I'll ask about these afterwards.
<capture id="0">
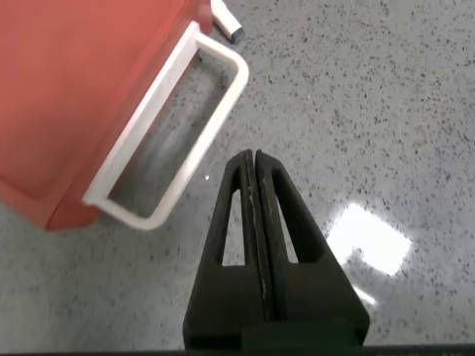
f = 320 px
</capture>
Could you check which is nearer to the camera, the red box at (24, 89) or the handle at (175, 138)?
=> the red box
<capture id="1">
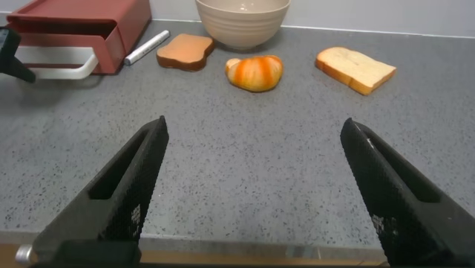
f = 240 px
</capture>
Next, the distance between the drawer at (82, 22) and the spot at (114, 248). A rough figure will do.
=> 507 millimeters
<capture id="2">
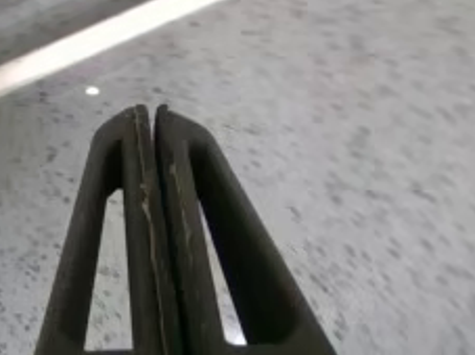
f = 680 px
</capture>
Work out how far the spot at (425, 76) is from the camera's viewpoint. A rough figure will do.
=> 339 millimeters
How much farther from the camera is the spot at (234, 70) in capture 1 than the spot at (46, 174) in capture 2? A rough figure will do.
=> 130 millimeters
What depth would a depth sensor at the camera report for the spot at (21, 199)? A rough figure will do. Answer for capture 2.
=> 281 millimeters
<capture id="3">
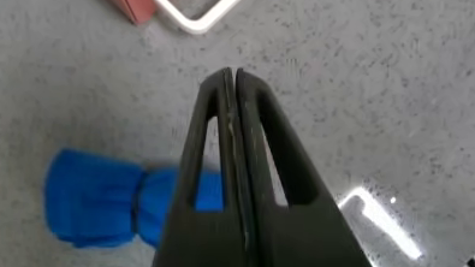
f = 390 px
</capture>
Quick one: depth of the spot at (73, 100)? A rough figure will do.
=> 338 millimeters
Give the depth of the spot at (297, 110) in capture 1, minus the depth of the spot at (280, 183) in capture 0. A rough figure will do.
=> 286 millimeters
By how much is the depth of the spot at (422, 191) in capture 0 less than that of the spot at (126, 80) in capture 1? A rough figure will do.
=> 161 millimeters
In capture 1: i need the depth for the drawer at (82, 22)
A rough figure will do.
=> 434 millimeters
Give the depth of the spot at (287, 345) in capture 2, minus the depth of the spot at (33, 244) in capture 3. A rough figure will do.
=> -241 millimeters
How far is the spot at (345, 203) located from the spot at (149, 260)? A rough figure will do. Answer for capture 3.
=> 173 millimeters
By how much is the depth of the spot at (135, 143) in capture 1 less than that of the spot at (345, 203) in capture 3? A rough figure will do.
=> 247 millimeters
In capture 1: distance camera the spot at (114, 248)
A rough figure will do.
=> 61 millimeters
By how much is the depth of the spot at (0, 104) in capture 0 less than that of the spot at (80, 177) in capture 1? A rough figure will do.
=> 92 millimeters
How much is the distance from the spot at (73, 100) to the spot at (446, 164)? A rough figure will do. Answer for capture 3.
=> 335 millimeters
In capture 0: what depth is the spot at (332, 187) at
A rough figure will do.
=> 274 millimeters
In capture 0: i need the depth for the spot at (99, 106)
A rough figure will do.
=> 197 millimeters
